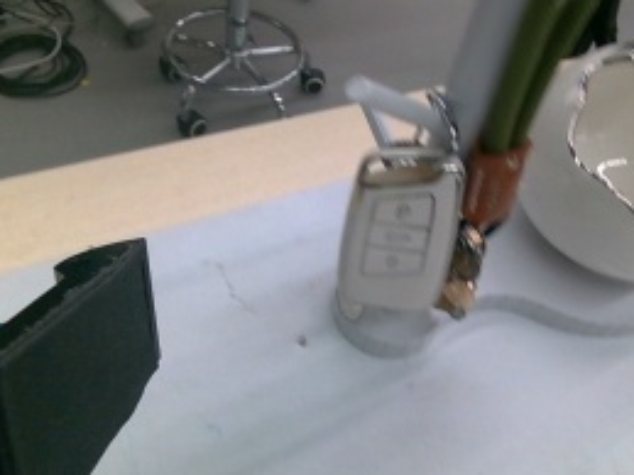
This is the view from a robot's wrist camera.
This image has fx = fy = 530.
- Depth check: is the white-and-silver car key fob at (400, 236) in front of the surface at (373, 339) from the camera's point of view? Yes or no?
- Yes.
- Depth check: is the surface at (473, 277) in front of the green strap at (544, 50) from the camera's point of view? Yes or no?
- No.
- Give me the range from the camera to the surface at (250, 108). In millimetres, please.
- 1305 millimetres.
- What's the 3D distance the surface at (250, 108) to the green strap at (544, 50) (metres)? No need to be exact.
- 1.21 metres.
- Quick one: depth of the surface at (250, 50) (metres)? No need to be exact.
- 1.26 metres.
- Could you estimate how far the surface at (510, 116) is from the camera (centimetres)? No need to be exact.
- 16 centimetres.
